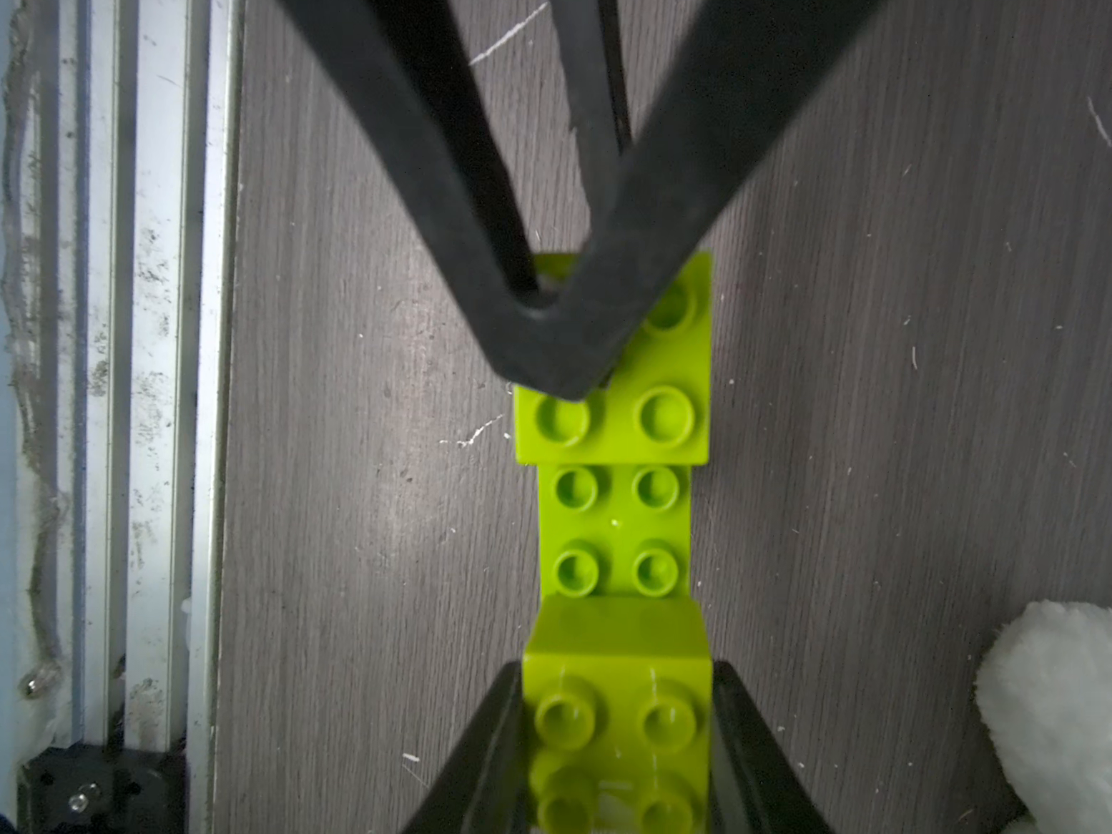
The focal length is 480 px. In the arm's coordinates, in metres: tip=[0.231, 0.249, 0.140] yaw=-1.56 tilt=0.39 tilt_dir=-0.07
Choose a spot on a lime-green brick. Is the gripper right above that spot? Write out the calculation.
Lime-green brick: pixel (615, 512)
Spot straight below the gripper: (619, 503)
Offset right in the picture: about -0.003 m
Offset up in the picture: about 0.032 m
Picture right, in the arm's axes = (cos(yaw), sin(yaw)) = (cos(-1.56), sin(-1.56)) = (0.011, -1.000)
Picture up, in the arm's axes = (-sin(yaw), cos(yaw)) = (1.000, 0.011)
Move = offset right * picture right + offset up * picture up = -0.003 * (0.011, -1.000) + 0.032 * (1.000, 0.011) = (0.032, 0.003) m
New position = tip + move = (0.231, 0.249) + (0.032, 0.003) = (0.263, 0.252) m
Length of the move = sqrt(0.032^2 + 0.003^2) = 0.032 m
Lined up (within 0.02 m)? 0.032 >= 0.02, so no
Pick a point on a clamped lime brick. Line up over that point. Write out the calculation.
Clamped lime brick: pixel (638, 420)
Spot straight below the gripper: (619, 503)
Offset right in the picture: about 0.001 m
Offset up in the picture: about 0.051 m
Picture right, in the arm's axes = (cos(yaw), sin(yaw)) = (cos(-1.56), sin(-1.56)) = (0.011, -1.000)
Picture up, in the arm's axes = (-sin(yaw), cos(yaw)) = (1.000, 0.011)
Move = offset right * picture right + offset up * picture up = 0.001 * (0.011, -1.000) + 0.051 * (1.000, 0.011) = (0.051, 0.000) m
New position = tip + move = (0.231, 0.249) + (0.051, 0.000) = (0.282, 0.249) m
Length of the move = sqrt(0.051^2 + 0.000^2) = 0.051 m
Lined up already (within 0.02 m)? 0.051 >= 0.02, so no
